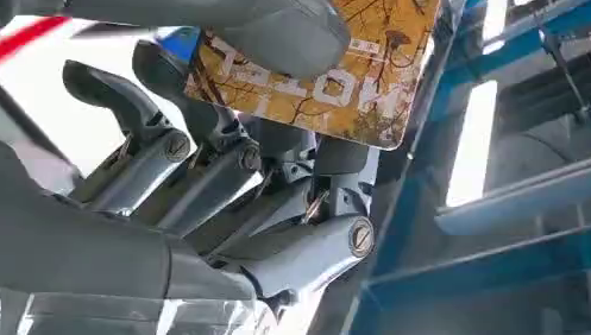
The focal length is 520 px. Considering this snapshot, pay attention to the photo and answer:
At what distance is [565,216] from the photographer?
93.05 inches

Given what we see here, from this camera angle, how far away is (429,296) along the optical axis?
2453 mm

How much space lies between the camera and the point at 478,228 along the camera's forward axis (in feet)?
8.472

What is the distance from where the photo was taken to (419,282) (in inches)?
95.75

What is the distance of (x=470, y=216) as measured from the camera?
2.550 meters
